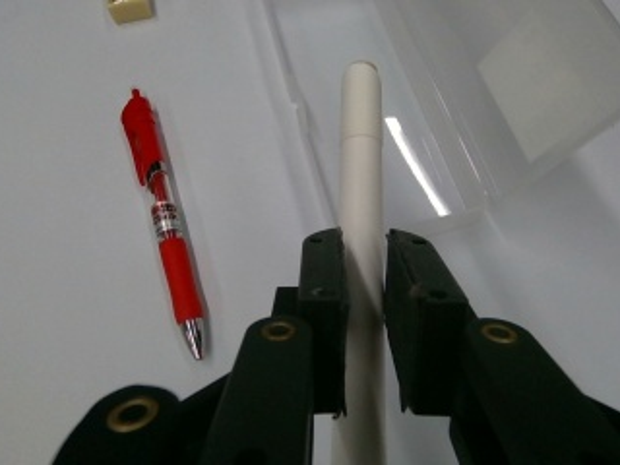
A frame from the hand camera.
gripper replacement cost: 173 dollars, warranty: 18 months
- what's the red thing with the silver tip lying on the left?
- pen
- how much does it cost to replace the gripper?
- 173 dollars
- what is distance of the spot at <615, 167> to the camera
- 8.2 inches
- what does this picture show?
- a black gripper is around a white pen-like stick, with an open clear plastic container and some other small items on a white surface.
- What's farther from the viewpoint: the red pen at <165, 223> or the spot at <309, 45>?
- the spot at <309, 45>
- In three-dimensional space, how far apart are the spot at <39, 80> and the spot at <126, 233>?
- 4.6 inches
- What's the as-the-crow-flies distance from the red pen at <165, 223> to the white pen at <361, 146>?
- 4.8 inches
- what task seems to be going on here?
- gripping the white stick
